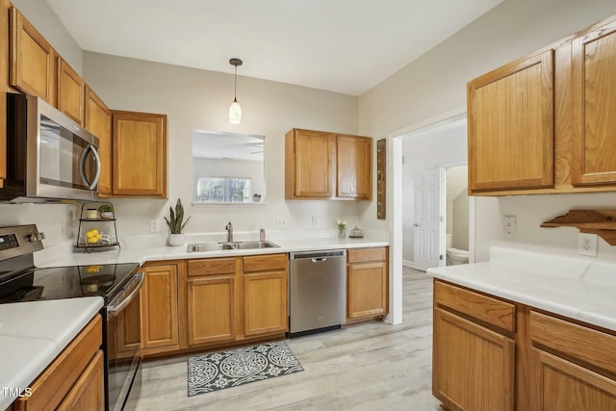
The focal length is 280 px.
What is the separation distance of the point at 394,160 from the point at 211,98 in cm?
211

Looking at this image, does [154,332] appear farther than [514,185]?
Yes

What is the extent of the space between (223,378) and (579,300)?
2.20 m

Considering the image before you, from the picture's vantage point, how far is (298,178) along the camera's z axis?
3.07 m

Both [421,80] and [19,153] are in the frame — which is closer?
[19,153]

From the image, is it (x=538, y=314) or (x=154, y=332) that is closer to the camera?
(x=538, y=314)

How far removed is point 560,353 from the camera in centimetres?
118

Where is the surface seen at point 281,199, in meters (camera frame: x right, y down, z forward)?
(-0.31, -0.07, 3.34)

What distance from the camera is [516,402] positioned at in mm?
1332

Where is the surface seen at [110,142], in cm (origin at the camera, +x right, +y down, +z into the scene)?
(-172, -55, 245)

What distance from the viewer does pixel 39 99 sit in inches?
49.4

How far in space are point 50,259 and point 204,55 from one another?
84.8 inches

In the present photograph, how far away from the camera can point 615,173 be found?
1.22 meters

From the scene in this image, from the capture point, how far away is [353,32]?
93.1 inches

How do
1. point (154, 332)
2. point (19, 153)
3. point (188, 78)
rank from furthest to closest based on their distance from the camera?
1. point (188, 78)
2. point (154, 332)
3. point (19, 153)

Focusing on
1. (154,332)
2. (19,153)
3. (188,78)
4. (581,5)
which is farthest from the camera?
(188,78)

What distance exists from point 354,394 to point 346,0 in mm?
2769

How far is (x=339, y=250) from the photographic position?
2.86 meters

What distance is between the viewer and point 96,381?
1171 millimetres

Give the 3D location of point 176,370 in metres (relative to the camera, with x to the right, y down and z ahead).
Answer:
(-1.05, 1.31, 2.24)

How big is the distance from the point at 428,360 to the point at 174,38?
352 centimetres

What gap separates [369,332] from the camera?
2900 millimetres

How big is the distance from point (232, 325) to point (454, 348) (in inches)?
69.7
